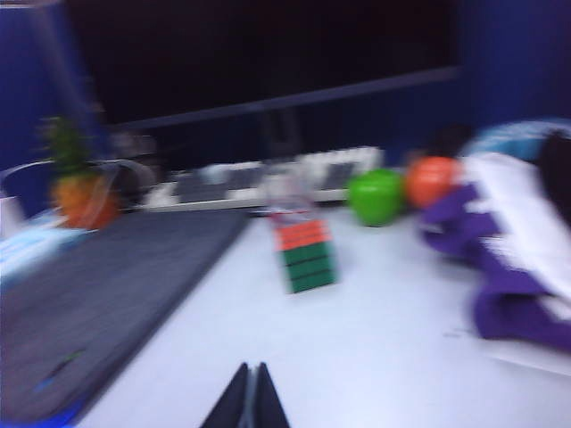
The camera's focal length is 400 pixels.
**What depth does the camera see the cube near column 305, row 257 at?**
about 45.1cm

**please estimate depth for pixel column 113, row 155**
about 85.2cm

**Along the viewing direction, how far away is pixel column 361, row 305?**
about 42.3cm

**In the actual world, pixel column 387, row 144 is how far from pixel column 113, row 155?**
about 55.9cm

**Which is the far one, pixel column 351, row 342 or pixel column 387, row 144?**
pixel column 387, row 144

